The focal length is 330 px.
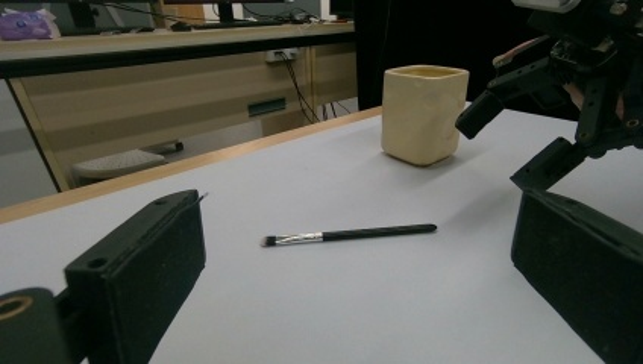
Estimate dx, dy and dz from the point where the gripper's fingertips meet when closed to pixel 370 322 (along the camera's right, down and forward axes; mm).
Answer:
(22, 83, 98)

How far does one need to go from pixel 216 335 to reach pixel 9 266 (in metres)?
0.204

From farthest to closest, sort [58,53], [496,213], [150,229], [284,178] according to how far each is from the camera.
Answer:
[58,53], [284,178], [496,213], [150,229]

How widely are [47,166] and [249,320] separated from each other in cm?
135.6

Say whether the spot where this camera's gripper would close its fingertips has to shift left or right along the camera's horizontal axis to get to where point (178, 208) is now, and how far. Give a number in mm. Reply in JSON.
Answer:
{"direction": "left", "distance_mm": 45}

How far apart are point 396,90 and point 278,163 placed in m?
0.176

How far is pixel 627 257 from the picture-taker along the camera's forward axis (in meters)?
0.061

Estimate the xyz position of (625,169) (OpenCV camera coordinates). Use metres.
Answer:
(0.360, -0.016, 0.388)

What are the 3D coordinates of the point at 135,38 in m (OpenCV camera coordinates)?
(-0.624, -0.480, 1.092)

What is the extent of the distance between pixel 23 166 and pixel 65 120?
20.5cm

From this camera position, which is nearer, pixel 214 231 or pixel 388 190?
pixel 214 231

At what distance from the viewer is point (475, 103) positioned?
29.2 cm

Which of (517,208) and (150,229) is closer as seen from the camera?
(150,229)

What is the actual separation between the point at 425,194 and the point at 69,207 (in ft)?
1.271

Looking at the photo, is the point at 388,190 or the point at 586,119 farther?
the point at 388,190

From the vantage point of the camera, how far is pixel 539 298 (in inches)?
8.70

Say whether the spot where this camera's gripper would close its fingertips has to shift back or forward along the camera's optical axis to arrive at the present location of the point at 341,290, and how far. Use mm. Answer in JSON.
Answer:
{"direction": "forward", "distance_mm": 123}

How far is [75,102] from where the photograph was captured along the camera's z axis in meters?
1.178

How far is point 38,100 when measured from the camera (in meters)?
1.114

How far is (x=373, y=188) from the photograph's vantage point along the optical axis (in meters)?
0.369

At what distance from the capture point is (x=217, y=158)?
0.512 m

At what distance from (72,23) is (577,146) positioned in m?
1.956

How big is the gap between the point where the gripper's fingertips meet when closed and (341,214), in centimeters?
21.4

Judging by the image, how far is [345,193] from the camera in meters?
0.362

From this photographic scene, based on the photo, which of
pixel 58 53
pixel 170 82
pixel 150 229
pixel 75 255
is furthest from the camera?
pixel 170 82

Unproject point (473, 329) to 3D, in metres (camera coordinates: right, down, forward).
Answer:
(0.094, 0.092, 0.203)

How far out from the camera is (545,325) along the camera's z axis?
0.668 feet
